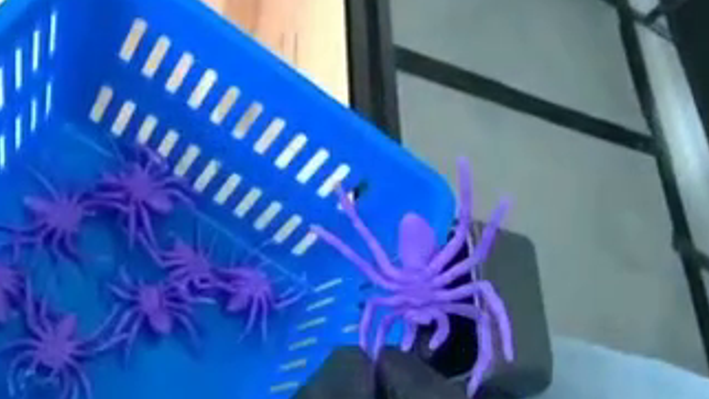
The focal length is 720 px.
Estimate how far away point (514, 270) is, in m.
0.199
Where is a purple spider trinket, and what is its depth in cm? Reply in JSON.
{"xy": [142, 188], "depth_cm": 20.9}
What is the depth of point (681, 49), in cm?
207.7
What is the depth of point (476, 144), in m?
1.551
